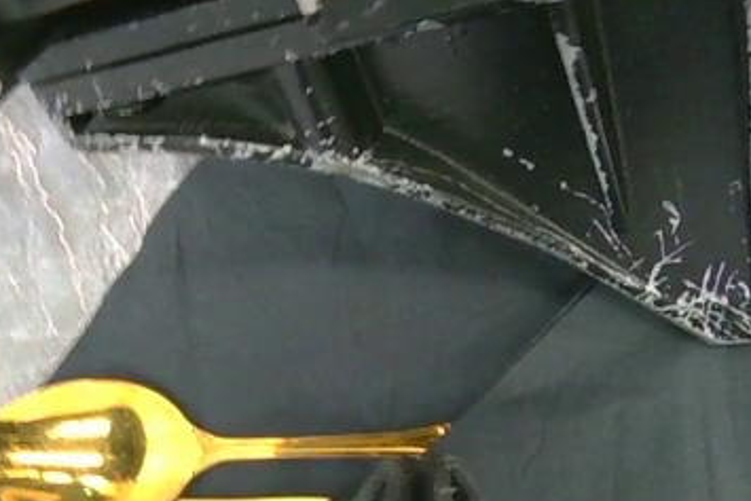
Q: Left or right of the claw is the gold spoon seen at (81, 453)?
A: Left.
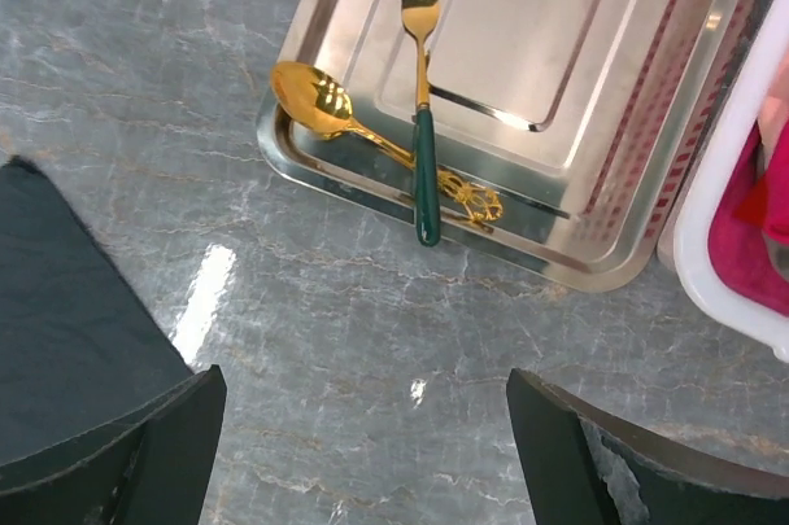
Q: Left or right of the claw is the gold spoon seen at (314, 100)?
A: Left.
